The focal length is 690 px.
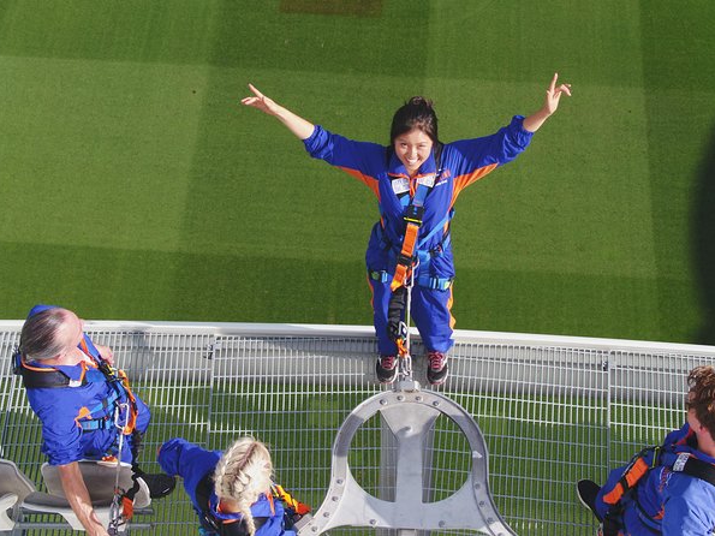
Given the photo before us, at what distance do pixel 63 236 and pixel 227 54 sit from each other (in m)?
2.11

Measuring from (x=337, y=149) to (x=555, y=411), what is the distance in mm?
1784

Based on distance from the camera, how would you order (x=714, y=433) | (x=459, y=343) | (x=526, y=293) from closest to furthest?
(x=714, y=433) < (x=459, y=343) < (x=526, y=293)

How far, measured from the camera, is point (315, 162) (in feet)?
18.4

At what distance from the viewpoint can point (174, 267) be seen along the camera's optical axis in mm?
5267

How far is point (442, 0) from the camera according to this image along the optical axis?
625cm

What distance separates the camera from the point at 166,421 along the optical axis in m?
3.66

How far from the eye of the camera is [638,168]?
5531mm

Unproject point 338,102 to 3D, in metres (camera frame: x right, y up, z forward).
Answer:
(-0.16, 1.39, 5.85)

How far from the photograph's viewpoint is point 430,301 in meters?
3.50

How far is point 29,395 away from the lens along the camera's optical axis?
275 centimetres

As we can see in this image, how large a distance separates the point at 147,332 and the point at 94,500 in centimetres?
95

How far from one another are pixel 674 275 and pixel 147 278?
3.96 meters

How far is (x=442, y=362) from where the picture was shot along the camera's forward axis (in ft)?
11.8

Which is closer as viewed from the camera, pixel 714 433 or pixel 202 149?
pixel 714 433

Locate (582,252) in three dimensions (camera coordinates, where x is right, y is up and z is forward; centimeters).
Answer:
(170, 11, 525)

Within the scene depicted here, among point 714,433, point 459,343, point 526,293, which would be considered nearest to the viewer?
point 714,433

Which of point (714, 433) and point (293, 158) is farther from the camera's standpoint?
point (293, 158)

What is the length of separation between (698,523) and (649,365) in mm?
1310

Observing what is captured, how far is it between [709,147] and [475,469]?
3.97m

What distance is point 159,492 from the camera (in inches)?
125

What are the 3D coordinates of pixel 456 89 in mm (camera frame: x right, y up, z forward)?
(836, 1513, 5892)

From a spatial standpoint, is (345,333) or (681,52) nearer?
(345,333)
